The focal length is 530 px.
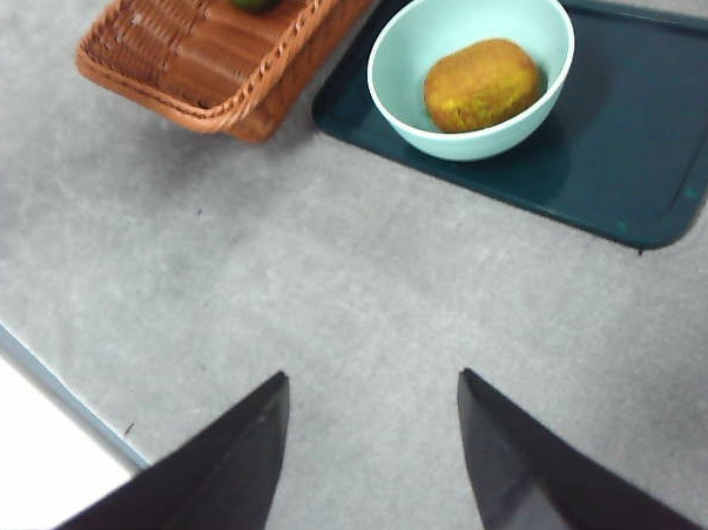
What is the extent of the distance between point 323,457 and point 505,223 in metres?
0.176

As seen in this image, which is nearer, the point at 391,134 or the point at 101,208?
the point at 391,134

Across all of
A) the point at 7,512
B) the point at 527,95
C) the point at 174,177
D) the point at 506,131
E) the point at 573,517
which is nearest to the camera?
the point at 573,517

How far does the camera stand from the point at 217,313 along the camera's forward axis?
362mm

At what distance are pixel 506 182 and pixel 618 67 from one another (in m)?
0.108

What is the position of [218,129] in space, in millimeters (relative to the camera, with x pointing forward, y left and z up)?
(350, 88, 89)

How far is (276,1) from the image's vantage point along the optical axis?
0.442m

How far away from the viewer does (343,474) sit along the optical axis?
0.294 meters

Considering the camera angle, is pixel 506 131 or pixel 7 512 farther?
pixel 7 512

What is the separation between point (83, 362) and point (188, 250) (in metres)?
0.105

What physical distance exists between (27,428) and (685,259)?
42.9 cm

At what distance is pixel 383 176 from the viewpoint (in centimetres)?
36.7

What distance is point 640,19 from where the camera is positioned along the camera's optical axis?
34.5 centimetres

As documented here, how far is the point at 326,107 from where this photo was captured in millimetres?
403

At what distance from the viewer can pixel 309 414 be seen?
1.029 feet

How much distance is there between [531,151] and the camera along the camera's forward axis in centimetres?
33.5

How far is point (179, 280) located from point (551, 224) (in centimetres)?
25.5

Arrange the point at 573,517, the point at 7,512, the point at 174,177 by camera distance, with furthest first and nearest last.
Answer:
1. the point at 174,177
2. the point at 7,512
3. the point at 573,517

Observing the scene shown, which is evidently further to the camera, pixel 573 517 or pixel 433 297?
pixel 433 297

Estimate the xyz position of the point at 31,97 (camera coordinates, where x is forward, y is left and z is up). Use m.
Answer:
(0.531, 0.317, 0.165)

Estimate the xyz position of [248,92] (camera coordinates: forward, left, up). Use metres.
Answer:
(0.350, 0.069, 0.114)

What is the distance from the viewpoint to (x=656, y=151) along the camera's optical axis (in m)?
0.308

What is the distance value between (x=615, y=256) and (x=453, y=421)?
13.0cm
